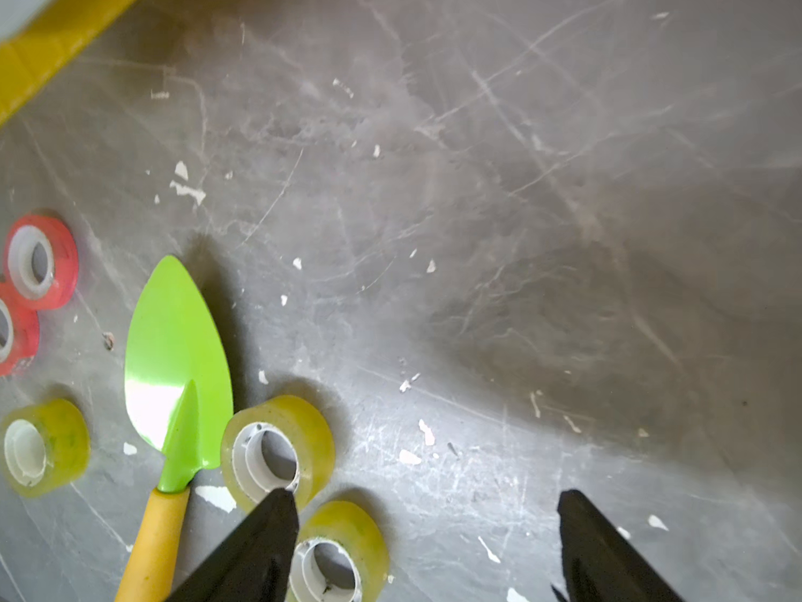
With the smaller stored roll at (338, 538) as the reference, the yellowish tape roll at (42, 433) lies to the left in the picture.
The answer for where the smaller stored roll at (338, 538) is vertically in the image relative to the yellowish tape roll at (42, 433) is down.
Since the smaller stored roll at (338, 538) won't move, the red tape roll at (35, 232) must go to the right in the image to meet it.
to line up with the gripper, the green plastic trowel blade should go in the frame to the right.
